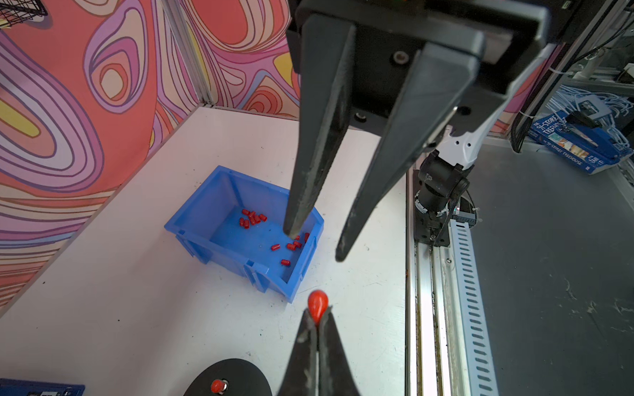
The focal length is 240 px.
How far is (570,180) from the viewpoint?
2.016 ft

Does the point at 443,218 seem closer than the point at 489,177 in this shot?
Yes

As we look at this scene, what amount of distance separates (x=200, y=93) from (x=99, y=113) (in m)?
0.359

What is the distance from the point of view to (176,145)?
0.715m

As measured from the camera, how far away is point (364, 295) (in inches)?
17.94

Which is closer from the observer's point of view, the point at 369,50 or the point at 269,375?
the point at 369,50

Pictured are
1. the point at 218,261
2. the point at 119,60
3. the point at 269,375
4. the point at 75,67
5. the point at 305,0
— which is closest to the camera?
the point at 305,0

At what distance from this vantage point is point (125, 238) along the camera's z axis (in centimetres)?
52.9

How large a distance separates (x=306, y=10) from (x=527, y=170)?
783 millimetres

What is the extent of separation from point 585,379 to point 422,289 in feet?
0.818

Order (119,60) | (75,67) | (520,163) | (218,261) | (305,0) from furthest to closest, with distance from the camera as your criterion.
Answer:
1. (520,163)
2. (119,60)
3. (75,67)
4. (218,261)
5. (305,0)

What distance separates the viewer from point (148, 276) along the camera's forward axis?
1.570ft

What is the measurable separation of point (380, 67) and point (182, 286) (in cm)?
50.9

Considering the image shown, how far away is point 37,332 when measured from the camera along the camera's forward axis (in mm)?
422

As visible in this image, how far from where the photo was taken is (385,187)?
0.090 metres

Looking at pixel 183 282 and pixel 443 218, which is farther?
pixel 443 218

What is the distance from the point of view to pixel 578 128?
649 mm

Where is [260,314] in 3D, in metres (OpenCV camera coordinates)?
(-0.100, 0.194, 0.435)

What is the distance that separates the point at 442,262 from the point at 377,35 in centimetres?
49.8

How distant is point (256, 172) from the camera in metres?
0.644

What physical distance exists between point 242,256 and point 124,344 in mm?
255

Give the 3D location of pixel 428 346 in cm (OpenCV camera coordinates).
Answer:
(18.7, 23.1, 41.0)

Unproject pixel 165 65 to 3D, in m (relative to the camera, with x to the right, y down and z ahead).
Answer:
(-0.459, -0.379, 0.709)
